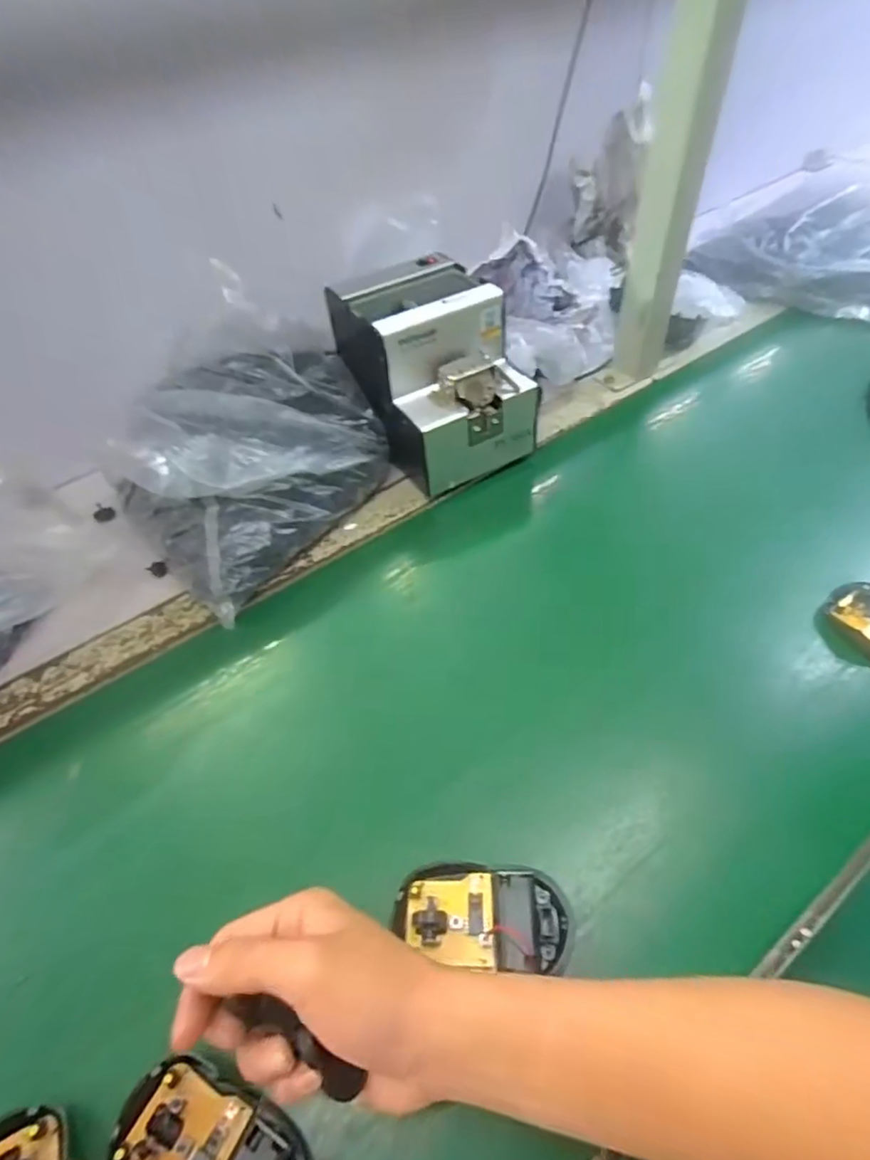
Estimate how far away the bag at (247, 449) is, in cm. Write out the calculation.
Endpoints: (143, 537), (336, 353)
Physical size: about 24.6 cm
Size in pixels = sqrt((336 - 143)^2 + (537 - 353)^2) = 267 px
Focal length: about 570 px
Distance from the camera = focal length * physical size / size in pixels = 570 * 24.6 / 267 = 52.5 cm
